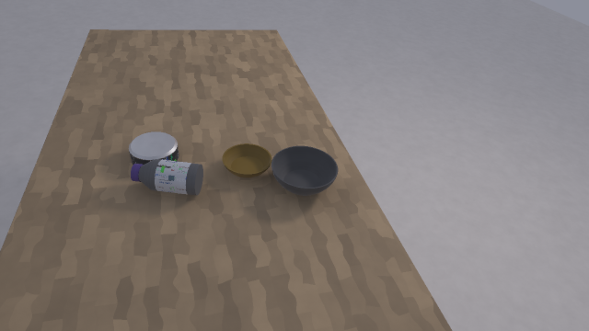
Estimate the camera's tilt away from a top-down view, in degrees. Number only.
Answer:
51
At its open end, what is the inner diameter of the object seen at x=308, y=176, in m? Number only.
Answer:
0.115
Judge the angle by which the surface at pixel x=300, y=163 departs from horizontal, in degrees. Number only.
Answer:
49
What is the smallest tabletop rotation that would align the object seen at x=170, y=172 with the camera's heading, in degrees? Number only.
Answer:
90
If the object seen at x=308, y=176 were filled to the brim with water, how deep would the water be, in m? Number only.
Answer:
0.038
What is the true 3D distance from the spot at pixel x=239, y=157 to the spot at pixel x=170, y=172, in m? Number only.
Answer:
0.153
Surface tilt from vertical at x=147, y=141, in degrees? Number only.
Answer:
90
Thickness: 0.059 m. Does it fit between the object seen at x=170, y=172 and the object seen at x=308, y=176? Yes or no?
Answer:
Yes
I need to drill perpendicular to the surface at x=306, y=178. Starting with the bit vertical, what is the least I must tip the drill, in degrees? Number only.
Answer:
0
